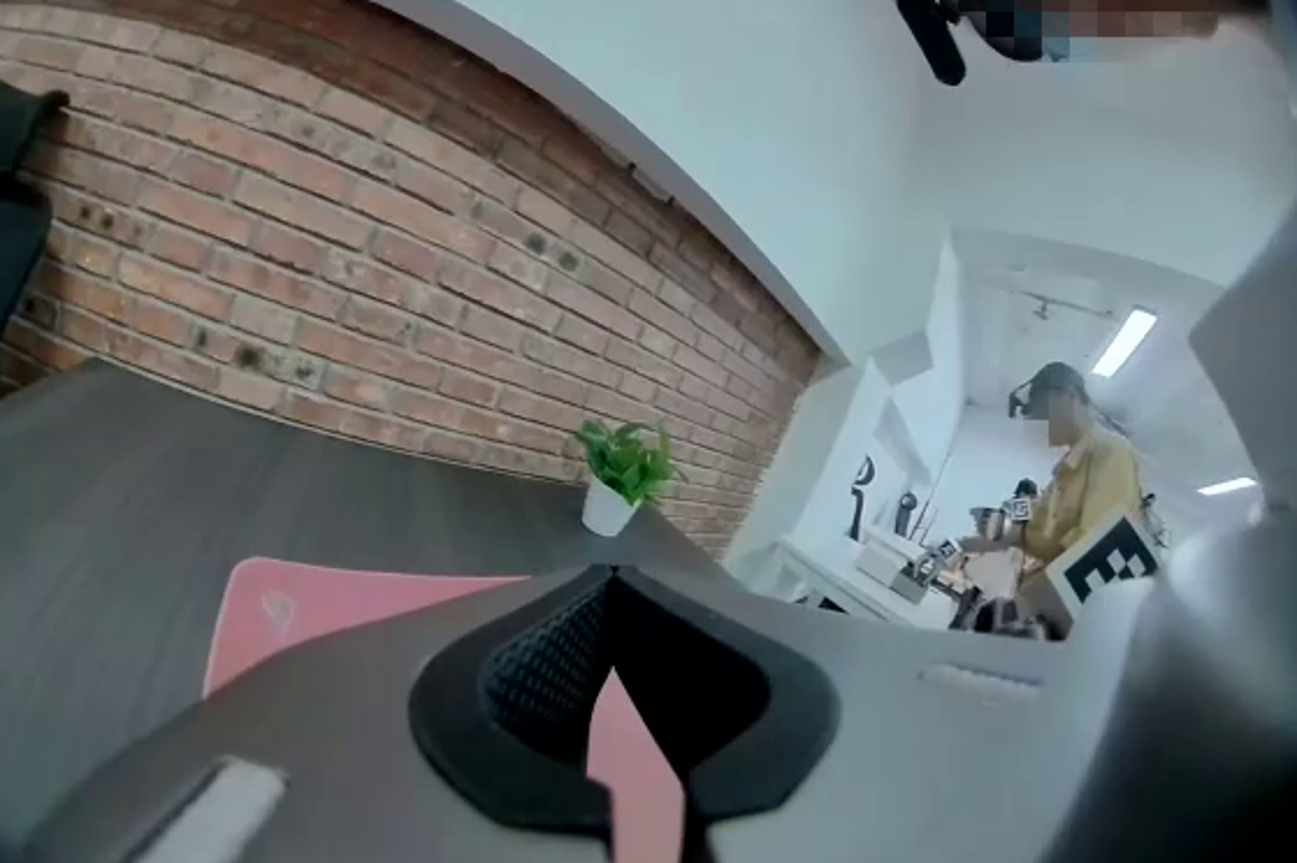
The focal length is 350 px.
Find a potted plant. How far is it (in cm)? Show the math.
Location: (629, 469)
Edges: (593, 479), (679, 472)
Size in the image = √((679 − 593)² + (479 − 472)²) = 86 px
Actual size ≈ 15.4 cm
Distance = focal length × actual size ÷ size in the image = 350 × 15.4 ÷ 86 = 62.7 cm
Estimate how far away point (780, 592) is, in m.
1.070
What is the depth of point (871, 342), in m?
1.098
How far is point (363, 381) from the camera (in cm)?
51.3
